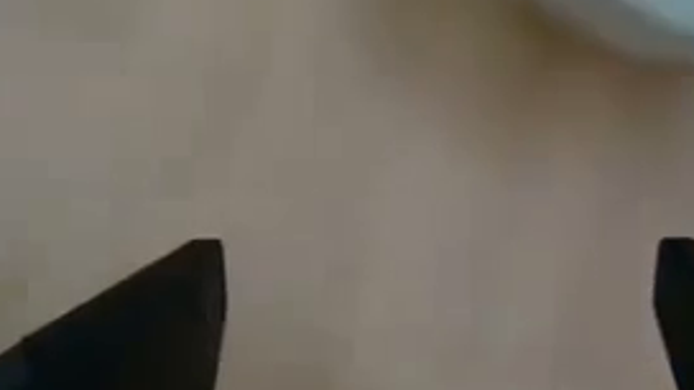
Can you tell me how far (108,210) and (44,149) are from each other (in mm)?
25

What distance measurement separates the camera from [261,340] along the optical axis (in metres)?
0.23

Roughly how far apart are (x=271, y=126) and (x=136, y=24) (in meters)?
0.05

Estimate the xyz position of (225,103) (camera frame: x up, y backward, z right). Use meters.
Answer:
(0.027, -0.244, -0.036)

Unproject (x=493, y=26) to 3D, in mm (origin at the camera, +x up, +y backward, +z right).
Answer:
(55, -264, 47)

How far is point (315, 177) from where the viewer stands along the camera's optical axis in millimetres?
245

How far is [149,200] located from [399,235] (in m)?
0.07

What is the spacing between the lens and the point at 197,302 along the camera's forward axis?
0.304ft

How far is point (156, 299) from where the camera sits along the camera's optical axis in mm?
87

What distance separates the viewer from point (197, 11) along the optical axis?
247 millimetres

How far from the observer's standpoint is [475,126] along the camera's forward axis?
25.6cm

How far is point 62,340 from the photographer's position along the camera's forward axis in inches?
3.06

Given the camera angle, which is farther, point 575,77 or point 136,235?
point 575,77

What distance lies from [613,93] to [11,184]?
0.19 m

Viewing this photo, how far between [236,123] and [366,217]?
4.7 cm

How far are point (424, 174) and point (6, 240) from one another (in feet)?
0.39

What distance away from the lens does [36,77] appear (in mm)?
236

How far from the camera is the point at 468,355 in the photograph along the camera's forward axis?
244 millimetres

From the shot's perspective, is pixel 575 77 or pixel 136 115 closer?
pixel 136 115

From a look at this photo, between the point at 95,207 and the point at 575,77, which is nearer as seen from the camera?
the point at 95,207

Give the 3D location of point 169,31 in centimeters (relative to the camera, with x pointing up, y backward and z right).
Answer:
(4.9, -24.4, -5.3)
